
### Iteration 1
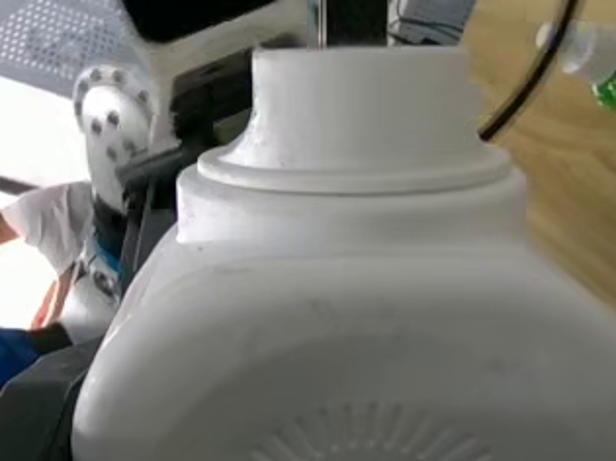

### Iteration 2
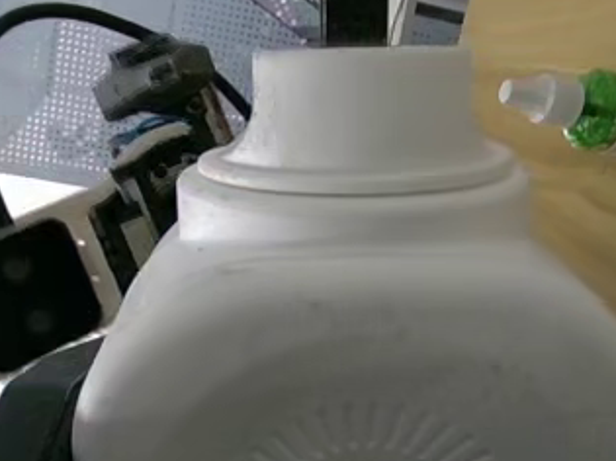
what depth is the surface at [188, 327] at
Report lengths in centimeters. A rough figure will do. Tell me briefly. It's roughly 7 centimeters from the lens.
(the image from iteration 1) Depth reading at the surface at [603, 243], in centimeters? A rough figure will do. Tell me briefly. The depth is 47 centimeters.
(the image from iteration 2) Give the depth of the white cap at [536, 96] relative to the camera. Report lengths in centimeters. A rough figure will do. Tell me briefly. It's roughly 44 centimeters from the lens.
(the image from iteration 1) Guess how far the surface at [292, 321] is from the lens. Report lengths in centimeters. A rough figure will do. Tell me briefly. Close to 7 centimeters.
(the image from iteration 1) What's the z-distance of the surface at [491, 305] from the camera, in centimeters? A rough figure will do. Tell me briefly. About 7 centimeters.
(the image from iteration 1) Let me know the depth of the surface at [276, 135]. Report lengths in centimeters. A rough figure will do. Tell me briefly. Looks like 7 centimeters.
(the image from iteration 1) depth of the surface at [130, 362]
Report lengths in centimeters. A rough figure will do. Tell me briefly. Estimated at 7 centimeters.
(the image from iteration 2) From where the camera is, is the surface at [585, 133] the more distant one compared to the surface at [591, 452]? Yes.
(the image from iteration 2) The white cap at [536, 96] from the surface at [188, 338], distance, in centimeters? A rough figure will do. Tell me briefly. Best guess: 41 centimeters.
